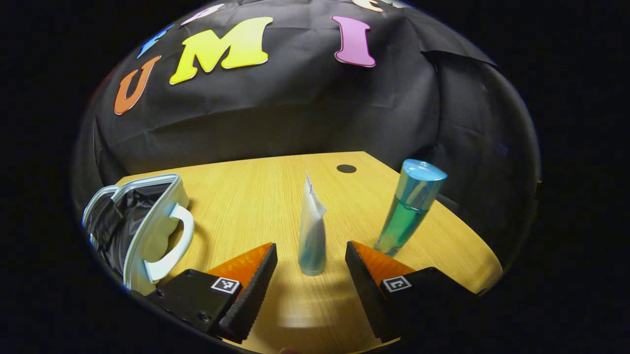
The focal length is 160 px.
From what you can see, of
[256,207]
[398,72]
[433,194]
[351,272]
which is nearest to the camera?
[433,194]

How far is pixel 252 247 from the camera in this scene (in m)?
0.173

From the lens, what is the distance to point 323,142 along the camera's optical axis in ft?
1.605

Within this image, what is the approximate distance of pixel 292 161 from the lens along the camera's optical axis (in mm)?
433

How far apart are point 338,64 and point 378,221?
0.493m

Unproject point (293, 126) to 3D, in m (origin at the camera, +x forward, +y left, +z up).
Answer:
(0.440, 0.063, 0.172)

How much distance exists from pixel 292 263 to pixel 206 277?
11.1 cm

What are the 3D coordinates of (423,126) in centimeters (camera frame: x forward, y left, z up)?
(45.3, -40.4, 21.7)

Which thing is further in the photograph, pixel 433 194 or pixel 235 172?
pixel 235 172

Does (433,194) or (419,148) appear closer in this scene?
(433,194)

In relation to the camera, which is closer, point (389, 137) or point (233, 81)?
point (233, 81)

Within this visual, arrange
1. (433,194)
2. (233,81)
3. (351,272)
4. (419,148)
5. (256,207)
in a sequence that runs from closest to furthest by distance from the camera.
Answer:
(433,194)
(351,272)
(256,207)
(233,81)
(419,148)

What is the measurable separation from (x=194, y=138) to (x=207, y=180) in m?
0.190

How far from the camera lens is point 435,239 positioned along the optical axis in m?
0.171

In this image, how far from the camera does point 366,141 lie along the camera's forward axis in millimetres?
511

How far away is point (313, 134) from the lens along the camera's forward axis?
0.468 meters

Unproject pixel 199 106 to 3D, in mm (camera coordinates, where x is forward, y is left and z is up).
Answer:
(326, 347, 242)

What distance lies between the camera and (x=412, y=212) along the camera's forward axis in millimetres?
105

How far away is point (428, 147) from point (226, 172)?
702 millimetres

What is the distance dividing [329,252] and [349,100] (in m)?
0.468

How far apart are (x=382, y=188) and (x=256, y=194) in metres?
0.260

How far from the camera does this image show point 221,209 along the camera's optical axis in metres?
0.239

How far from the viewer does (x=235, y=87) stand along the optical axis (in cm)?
33.4
